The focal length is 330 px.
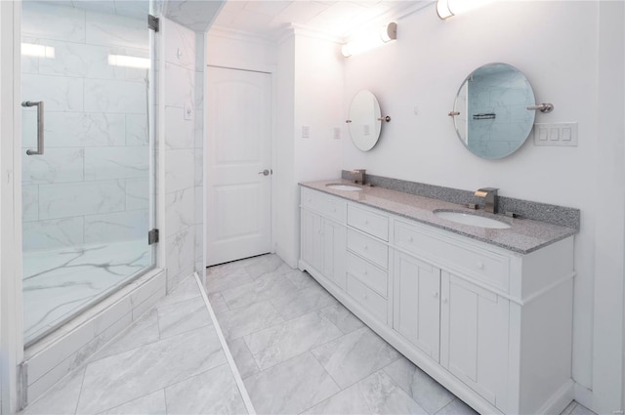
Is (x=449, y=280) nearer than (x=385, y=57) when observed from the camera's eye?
Yes

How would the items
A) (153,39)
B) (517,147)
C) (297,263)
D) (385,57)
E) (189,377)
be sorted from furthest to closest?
(297,263) > (385,57) > (153,39) > (517,147) > (189,377)

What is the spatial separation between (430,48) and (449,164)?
2.68 ft

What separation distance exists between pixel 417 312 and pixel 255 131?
7.70 feet

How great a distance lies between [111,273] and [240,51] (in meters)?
2.24

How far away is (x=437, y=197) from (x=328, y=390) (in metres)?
1.41

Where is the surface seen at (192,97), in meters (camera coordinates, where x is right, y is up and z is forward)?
(-0.90, 0.83, 2.50)

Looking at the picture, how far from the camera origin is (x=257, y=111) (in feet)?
11.0

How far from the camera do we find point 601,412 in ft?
4.85

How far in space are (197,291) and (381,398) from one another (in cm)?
136

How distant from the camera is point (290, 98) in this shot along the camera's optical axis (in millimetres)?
3086

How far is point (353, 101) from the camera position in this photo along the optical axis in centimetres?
308

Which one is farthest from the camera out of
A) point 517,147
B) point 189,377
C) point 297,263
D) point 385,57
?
point 297,263

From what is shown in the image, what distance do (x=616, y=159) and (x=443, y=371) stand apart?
3.93 feet

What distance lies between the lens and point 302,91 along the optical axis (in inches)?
120

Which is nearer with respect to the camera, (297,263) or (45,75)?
(45,75)

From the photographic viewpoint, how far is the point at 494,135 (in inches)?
73.7

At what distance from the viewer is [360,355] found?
189 cm

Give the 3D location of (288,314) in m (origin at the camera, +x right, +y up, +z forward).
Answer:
(-0.17, -0.75, 2.34)

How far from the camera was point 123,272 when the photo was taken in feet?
6.94

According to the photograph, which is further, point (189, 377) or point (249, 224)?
point (249, 224)

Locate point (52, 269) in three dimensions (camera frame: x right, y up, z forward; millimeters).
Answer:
(-1635, -386, 2102)

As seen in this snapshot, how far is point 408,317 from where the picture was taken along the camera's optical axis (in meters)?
1.84
